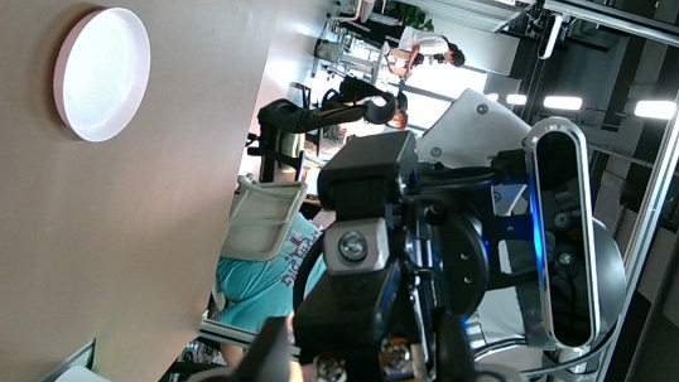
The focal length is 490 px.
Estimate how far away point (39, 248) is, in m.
0.625
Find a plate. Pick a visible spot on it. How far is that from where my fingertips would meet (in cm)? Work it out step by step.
Where the fingertips would meet: at (367, 340), depth ≈ 16.4 cm
Plate: at (104, 61), depth ≈ 64.7 cm
Ahead = object depth - fingertip depth = 64.7 - 16.4 = 48.3 cm
Right of the fingertips ≈ -38.1 cm
Down from the fingertips ≈ -18.8 cm
Distance = √(ahead² + right² + down²) = √(48.3² + (-38.1)² + (-18.8)²) = 64.3 cm
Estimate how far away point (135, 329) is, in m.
0.972
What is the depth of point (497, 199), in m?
0.249
